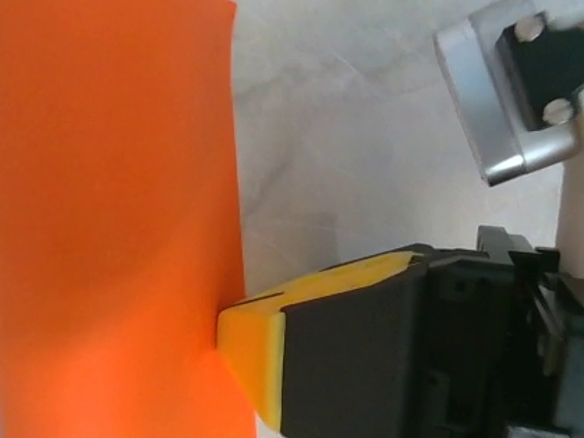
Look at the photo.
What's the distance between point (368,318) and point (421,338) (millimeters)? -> ~14mm.
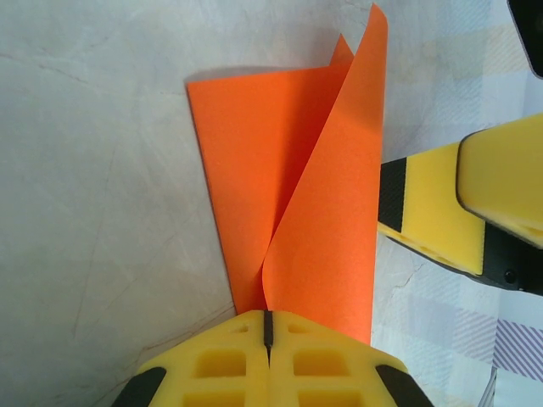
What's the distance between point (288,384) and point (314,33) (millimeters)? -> ~98mm.
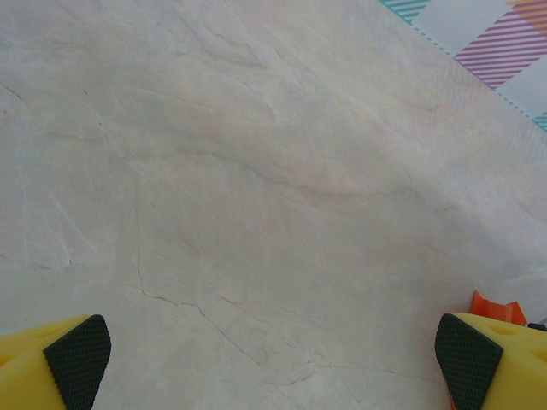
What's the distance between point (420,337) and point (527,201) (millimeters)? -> ~281mm.
